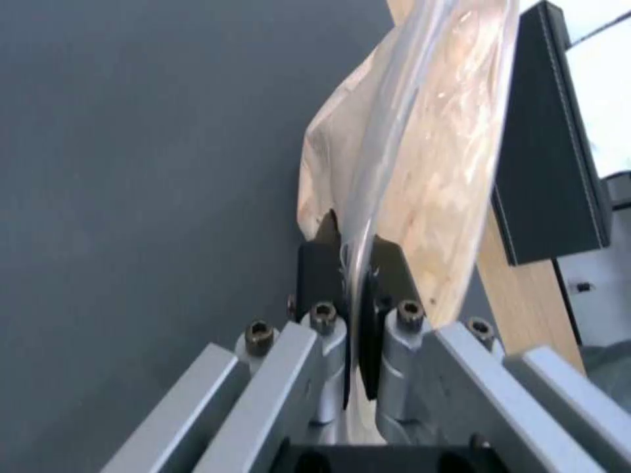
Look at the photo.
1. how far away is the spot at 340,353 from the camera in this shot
About 9.8 cm.
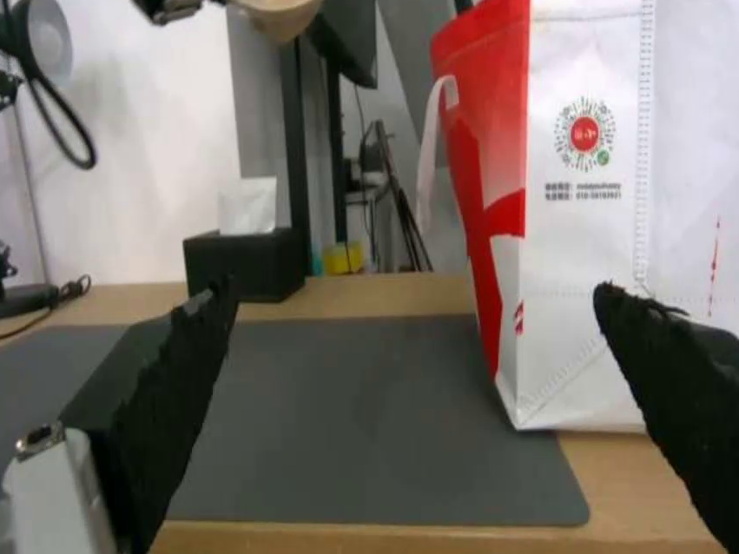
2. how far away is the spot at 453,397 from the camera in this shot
About 46.1 cm.
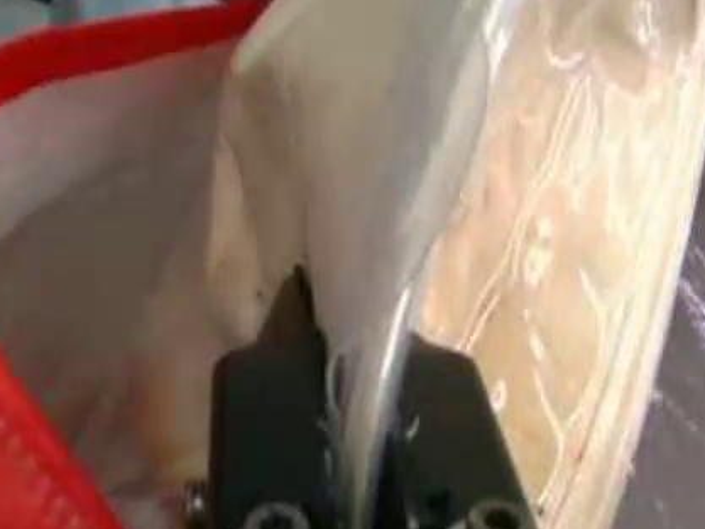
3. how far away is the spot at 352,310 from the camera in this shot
About 12.4 cm.
